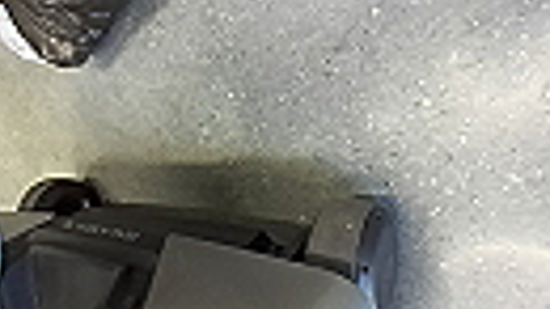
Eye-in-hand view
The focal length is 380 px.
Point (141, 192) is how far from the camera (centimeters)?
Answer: Somewhere near 68.3cm.
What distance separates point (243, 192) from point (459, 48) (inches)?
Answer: Looks like 13.1in.
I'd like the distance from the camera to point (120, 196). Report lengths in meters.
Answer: It's 0.720m away.
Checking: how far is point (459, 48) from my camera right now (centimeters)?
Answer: 36.0cm from the camera.
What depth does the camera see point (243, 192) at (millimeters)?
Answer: Estimated at 557mm.
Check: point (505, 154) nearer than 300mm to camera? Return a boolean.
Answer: false
